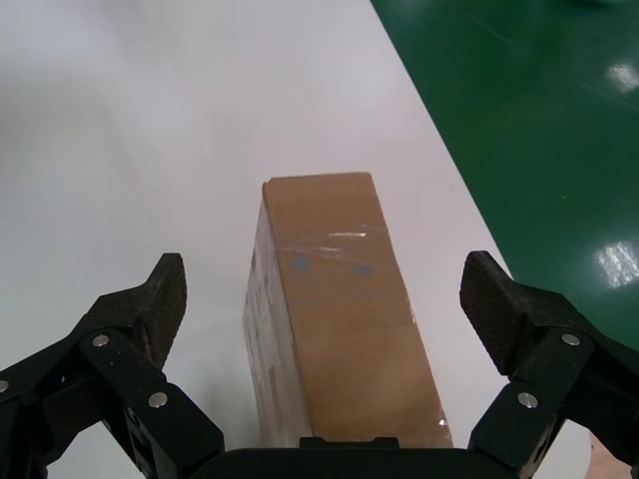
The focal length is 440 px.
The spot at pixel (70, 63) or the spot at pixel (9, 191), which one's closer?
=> the spot at pixel (9, 191)
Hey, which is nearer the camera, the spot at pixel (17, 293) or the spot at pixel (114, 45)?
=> the spot at pixel (17, 293)
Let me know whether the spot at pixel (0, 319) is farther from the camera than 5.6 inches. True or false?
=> true
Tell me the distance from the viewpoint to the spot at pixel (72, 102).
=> about 17.3 inches
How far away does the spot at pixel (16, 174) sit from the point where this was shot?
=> about 15.9 inches
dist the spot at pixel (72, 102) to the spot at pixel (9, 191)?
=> about 4.5 inches
